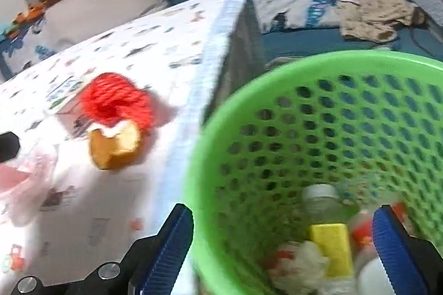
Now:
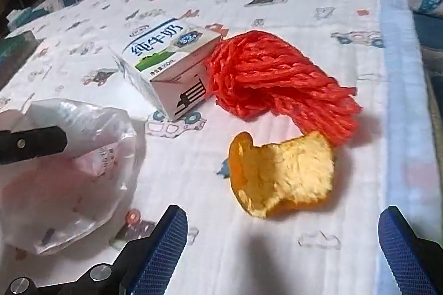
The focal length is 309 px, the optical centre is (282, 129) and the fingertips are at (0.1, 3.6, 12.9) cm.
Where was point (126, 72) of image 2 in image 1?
[49, 118]
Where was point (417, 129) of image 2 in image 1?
[199, 107]
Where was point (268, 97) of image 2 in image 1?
[117, 109]
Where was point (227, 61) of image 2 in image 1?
[89, 93]
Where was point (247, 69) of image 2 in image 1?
[99, 95]
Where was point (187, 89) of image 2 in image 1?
[78, 117]
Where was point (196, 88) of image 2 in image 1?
[84, 115]
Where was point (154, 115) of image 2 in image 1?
[65, 138]
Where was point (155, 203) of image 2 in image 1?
[63, 183]
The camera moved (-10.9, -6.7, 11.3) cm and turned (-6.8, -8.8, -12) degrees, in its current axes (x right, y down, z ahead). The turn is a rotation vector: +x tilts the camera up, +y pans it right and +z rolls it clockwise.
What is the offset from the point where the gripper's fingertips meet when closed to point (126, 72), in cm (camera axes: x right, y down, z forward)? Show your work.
In image 1: (49, 118)
Lens distortion: too large to triangulate
Depth by eye ≈ 25.0 cm
Right of the camera ≈ -14.1 cm
Down from the camera ≈ -5.2 cm
From the fingertips = (right, down, depth) - fingertips = (-14.1, -5.2, 25.0) - (0.1, 3.6, 12.9) = (-14.2, -8.8, 12.1) cm
Is that point where the fingertips would close? no
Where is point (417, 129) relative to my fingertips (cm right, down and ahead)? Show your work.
In image 1: (199, 107)
Lens distortion: too large to triangulate
Depth by eye ≈ 17.8 cm
Right of the camera ≈ 8.4 cm
Down from the camera ≈ 0.0 cm
From the fingertips = (right, down, depth) - fingertips = (8.4, 0.0, 17.8) - (0.1, 3.6, 12.9) = (8.3, -3.6, 4.9) cm
Is that point where the fingertips would close? no
